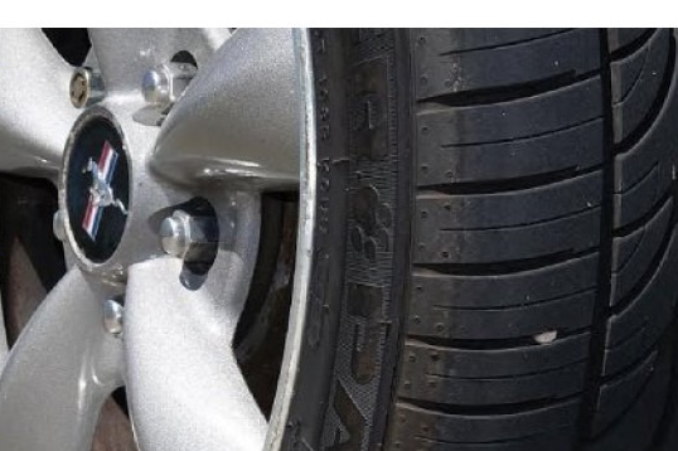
<question>Camera-to-car wheel @ [319, 425] range?</question>
<answer>Depth: 1.05 m.</answer>
<question>Camera-to-wheel center cap range?</question>
<answer>Depth: 1.26 m.</answer>
<question>Camera-to-silver alloy wheel @ [80, 339] range?</question>
<answer>Depth: 1.32 m.</answer>
